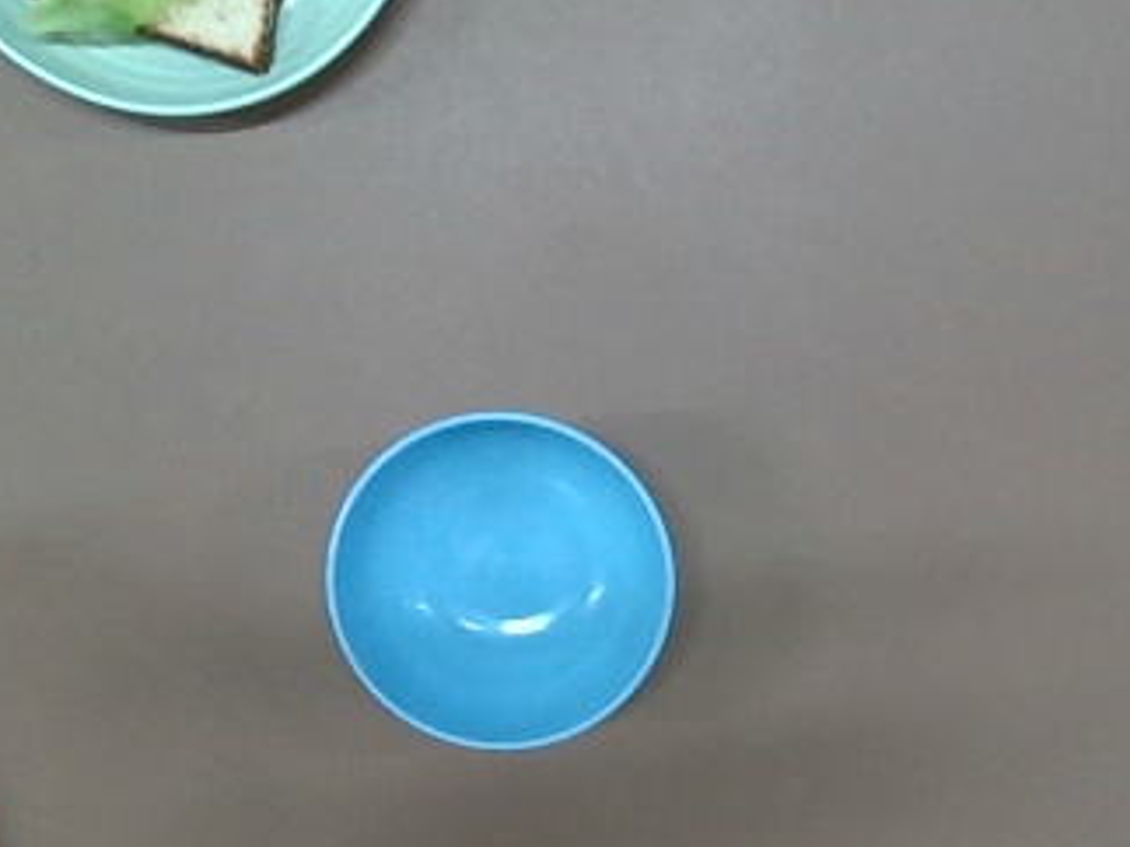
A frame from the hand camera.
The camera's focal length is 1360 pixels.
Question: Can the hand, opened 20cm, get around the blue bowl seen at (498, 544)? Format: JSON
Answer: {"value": true}

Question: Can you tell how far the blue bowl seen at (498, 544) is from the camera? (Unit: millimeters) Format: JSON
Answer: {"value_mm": 569}

